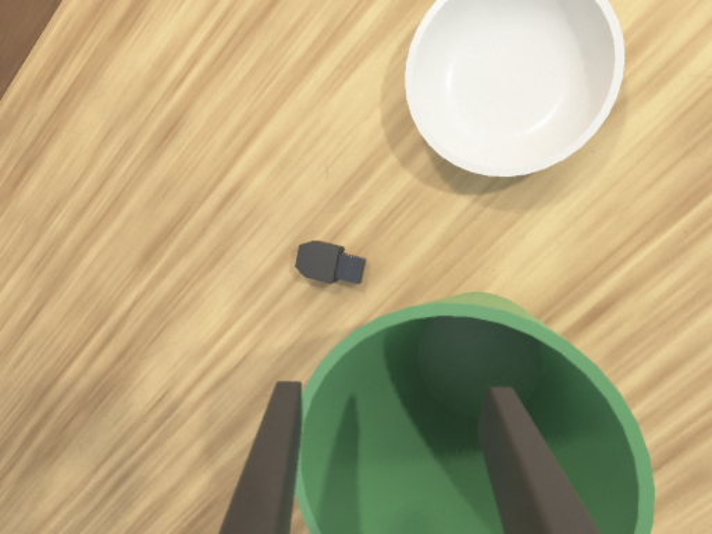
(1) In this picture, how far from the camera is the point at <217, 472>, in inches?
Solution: 10.5 in
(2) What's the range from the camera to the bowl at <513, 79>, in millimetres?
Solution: 205 mm
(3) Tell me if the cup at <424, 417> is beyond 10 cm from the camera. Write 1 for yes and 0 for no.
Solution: 1
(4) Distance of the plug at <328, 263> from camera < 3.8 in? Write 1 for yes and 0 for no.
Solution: 0
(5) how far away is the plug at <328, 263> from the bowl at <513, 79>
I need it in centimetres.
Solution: 11.0 cm
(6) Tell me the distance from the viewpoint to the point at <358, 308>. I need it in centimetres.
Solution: 23.7 cm
